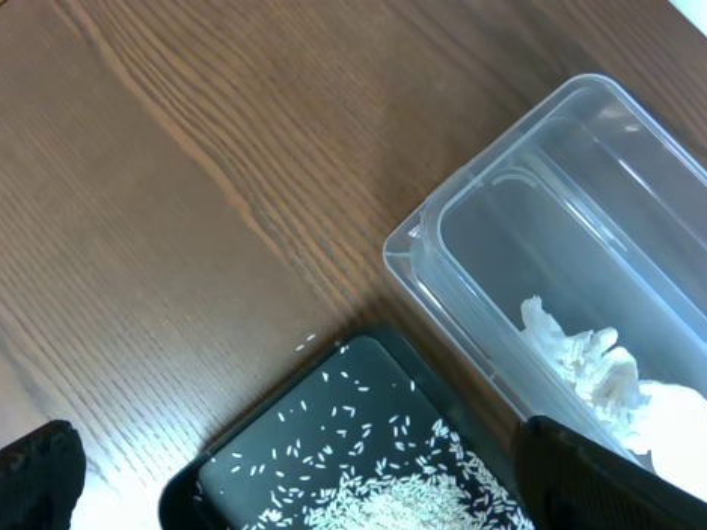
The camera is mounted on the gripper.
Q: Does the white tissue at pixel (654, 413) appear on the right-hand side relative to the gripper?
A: yes
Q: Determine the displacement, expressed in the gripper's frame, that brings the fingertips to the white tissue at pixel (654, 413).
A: right: 22.2 cm / down: 13.6 cm / forward: 15.9 cm
